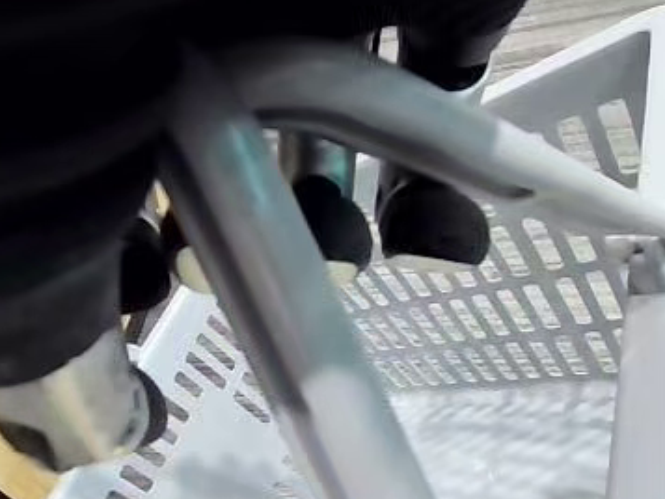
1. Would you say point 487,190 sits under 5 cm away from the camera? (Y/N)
N
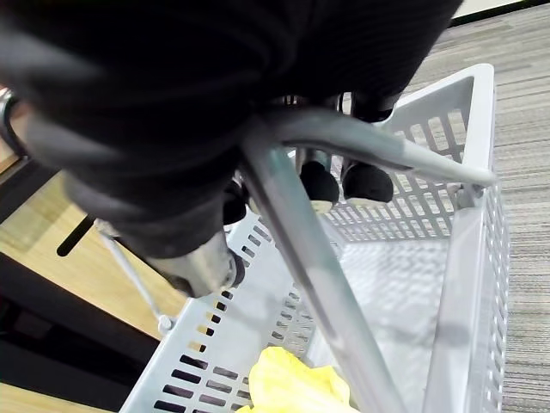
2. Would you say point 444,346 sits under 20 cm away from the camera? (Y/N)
Y
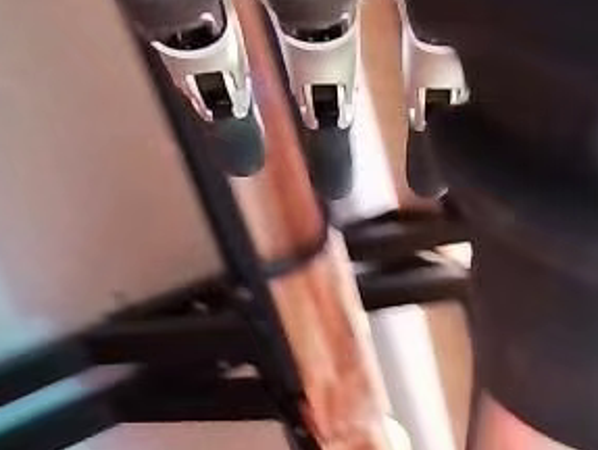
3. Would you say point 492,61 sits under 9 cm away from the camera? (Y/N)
Y
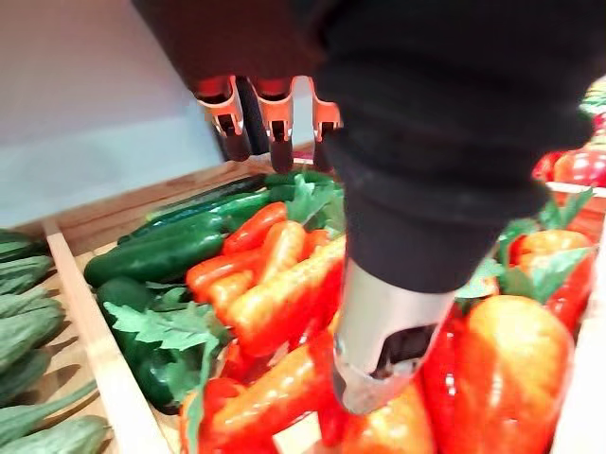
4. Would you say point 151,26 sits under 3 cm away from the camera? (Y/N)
N
